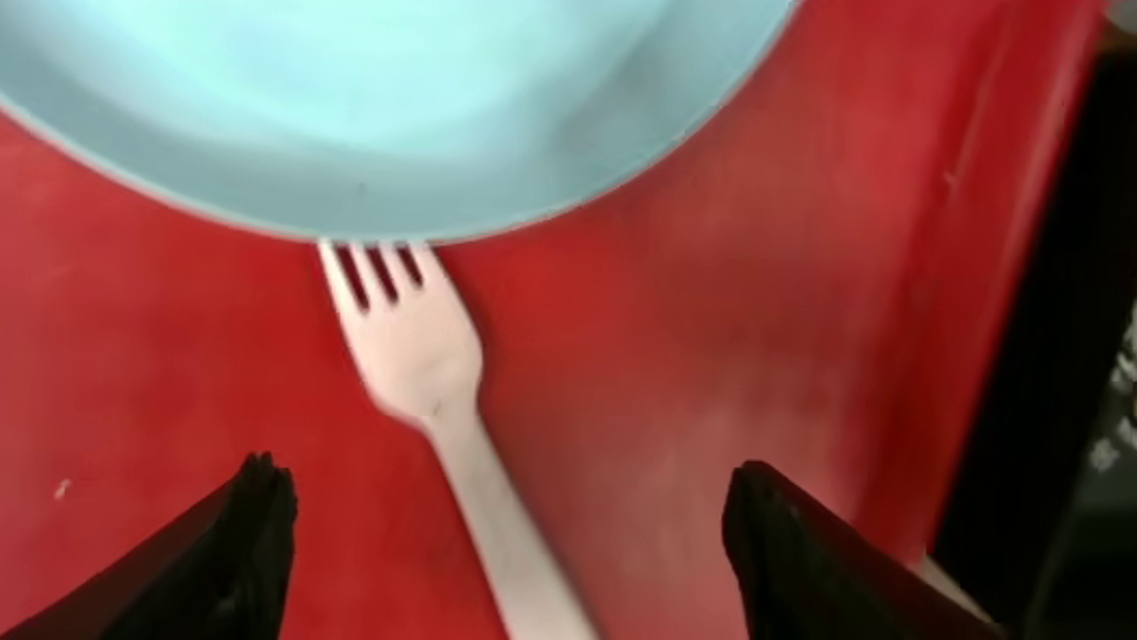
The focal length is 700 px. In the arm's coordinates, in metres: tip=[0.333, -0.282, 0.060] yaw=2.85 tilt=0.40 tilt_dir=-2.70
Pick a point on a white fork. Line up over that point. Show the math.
White fork: pixel (410, 335)
Spot straight below the gripper: (424, 349)
Error right in the picture: about -0.003 m
Error up in the picture: about 0.003 m
Picture right, in the arm's axes = (cos(yaw), sin(yaw)) = (cos(2.85), sin(2.85)) = (-0.958, 0.287)
Picture up, in the arm's axes = (-sin(yaw), cos(yaw)) = (-0.287, -0.958)
Move = error right * picture right + error up * picture up = -0.003 * (-0.958, 0.287) + 0.003 * (-0.287, -0.958) = (0.002, -0.004) m
Goal = tip + move = (0.333, -0.282) + (0.002, -0.004) = (0.335, -0.286) m
Distance to move = sqrt(0.002^2 + (-0.004)^2) = 0.004 m
Lined up already (within 0.02 m)? 0.004 < 0.02, so yes
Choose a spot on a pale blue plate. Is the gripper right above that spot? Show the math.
Pale blue plate: pixel (356, 50)
Spot straight below the gripper: (424, 349)
Error right in the picture: about -0.013 m
Error up in the picture: about 0.064 m
Picture right, in the arm's axes = (cos(yaw), sin(yaw)) = (cos(2.85), sin(2.85)) = (-0.958, 0.287)
Picture up, in the arm's axes = (-sin(yaw), cos(yaw)) = (-0.287, -0.958)
Move = error right * picture right + error up * picture up = -0.013 * (-0.958, 0.287) + 0.064 * (-0.287, -0.958) = (-0.006, -0.065) m
Goal = tip + move = (0.333, -0.282) + (-0.006, -0.065) = (0.327, -0.347) m
Distance to move = sqrt((-0.006)^2 + (-0.065)^2) = 0.065 m
Lined up (within 0.02 m)? 0.065 >= 0.02, so no
